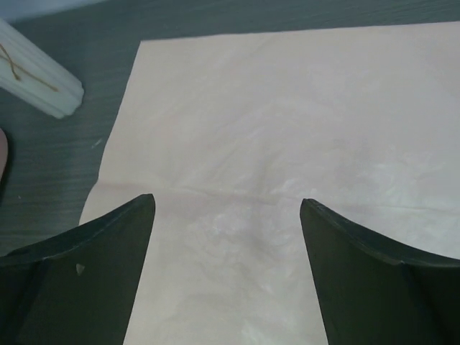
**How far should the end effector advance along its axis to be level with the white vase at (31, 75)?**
Looks like 0.286 m.

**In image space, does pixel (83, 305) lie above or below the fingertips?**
In the image, pixel (83, 305) is below the fingertips.

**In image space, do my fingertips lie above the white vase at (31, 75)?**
No.

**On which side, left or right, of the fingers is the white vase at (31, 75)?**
My answer: left.

